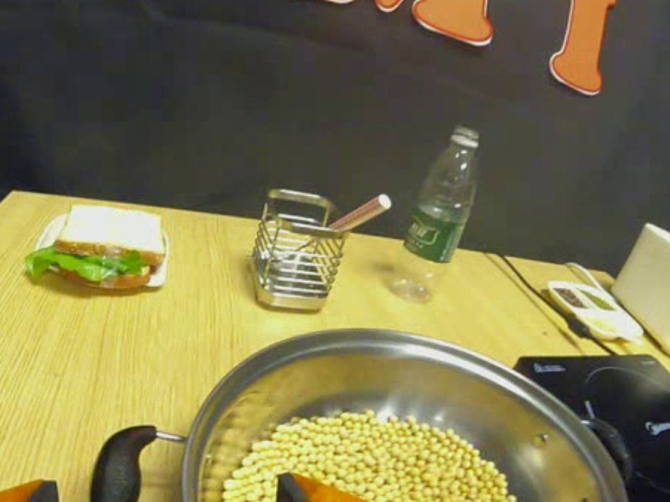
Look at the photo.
closer to camera (pixel x=317, y=377 vs pixel x=18, y=128) - pixel x=317, y=377
estimated 3D distance, pixel x=196, y=385 to pixel x=18, y=128 - 55.9 centimetres
closest to lens, pixel x=473, y=484 or pixel x=15, y=177 - pixel x=473, y=484
